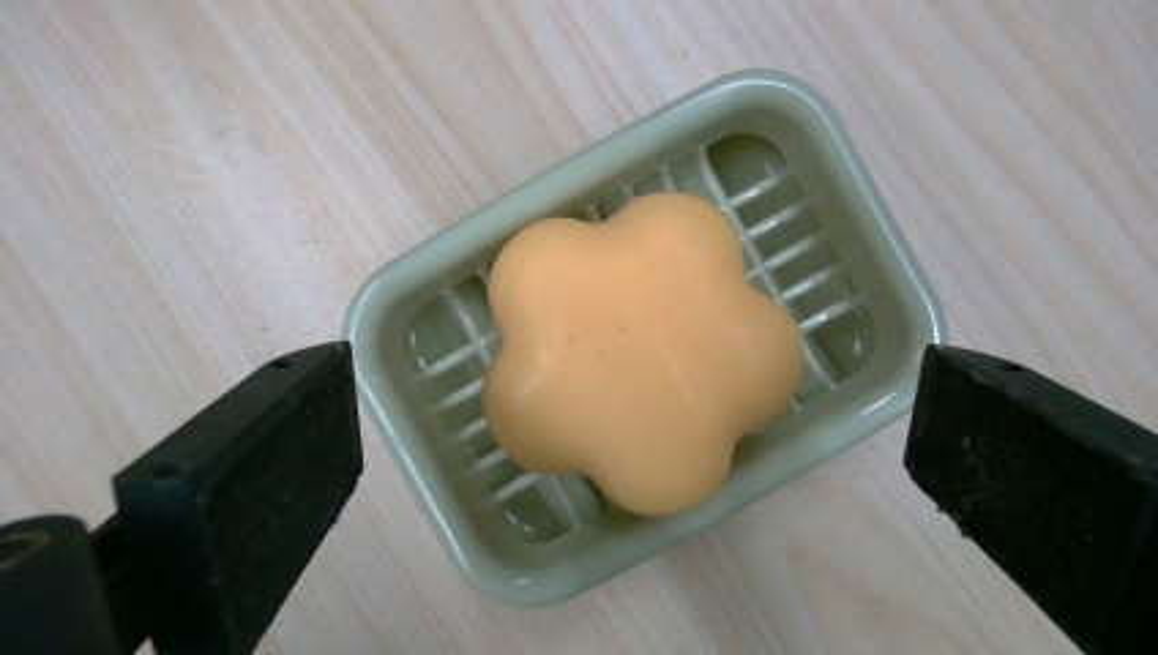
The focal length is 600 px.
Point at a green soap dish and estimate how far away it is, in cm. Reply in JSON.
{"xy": [413, 290], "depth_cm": 13.5}
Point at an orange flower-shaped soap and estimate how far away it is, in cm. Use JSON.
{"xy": [643, 353], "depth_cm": 11.1}
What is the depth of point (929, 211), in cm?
16.1
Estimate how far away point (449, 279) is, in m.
0.139
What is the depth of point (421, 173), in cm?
16.2
